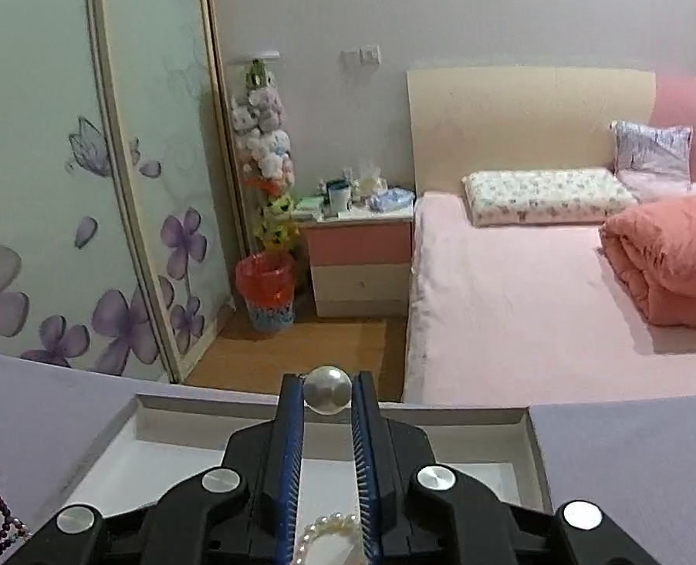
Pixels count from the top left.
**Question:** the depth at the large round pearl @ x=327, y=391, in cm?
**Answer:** 12.4 centimetres

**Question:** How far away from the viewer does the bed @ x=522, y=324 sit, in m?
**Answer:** 1.076 metres

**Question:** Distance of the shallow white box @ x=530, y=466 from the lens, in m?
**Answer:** 0.291 metres

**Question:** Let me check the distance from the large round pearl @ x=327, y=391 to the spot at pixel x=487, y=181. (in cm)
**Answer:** 186.6 centimetres

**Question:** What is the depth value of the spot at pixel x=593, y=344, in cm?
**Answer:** 95.9 centimetres

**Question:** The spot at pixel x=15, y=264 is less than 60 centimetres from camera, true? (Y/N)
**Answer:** N

